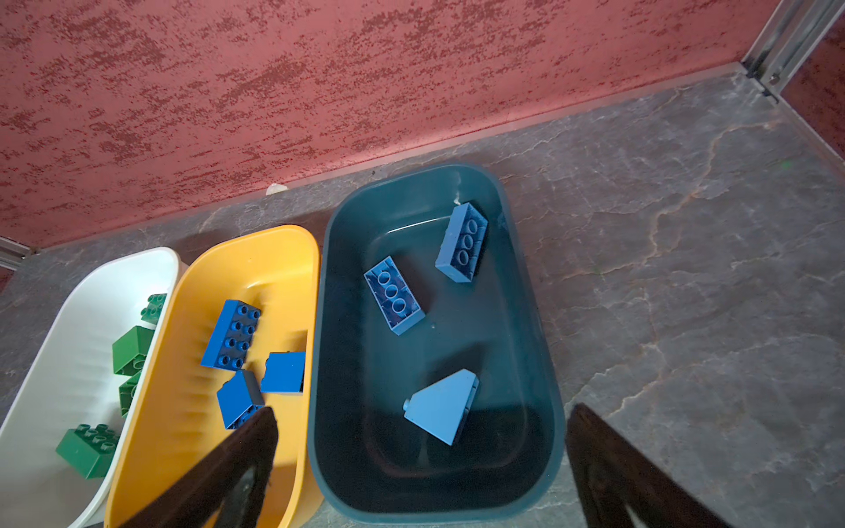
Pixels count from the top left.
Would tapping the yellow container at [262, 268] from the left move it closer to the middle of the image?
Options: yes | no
yes
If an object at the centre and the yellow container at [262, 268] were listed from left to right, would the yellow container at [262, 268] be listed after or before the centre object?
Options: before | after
before
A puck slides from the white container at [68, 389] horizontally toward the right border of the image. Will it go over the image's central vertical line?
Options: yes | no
yes
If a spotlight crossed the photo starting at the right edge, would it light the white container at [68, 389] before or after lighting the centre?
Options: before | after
after
